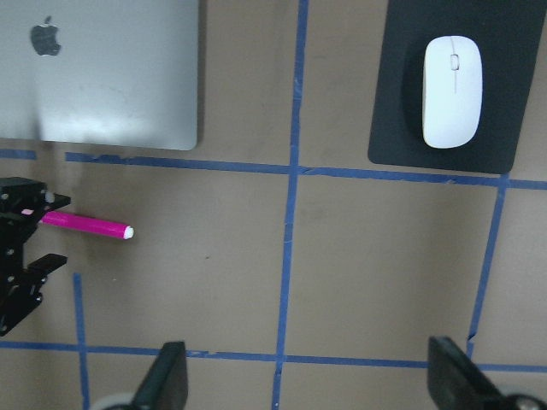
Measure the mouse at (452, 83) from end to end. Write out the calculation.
Physical size ≈ 11.1 cm
Edges: (452, 36), (452, 147)
Size in pixels = 147 − 36 = 111 px
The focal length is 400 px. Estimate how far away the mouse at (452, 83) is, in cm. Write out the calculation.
Distance = focal length × physical size ÷ size in pixels = 400 × 11.1 ÷ 111 = 40.0 cm
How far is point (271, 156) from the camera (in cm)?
43.9
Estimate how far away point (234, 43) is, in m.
0.41
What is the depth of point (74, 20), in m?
0.40
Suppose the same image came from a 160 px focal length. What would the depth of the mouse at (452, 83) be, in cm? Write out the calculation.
Distance = focal length × physical size ÷ size in pixels = 160 × 11.1 ÷ 111 = 16.0 cm
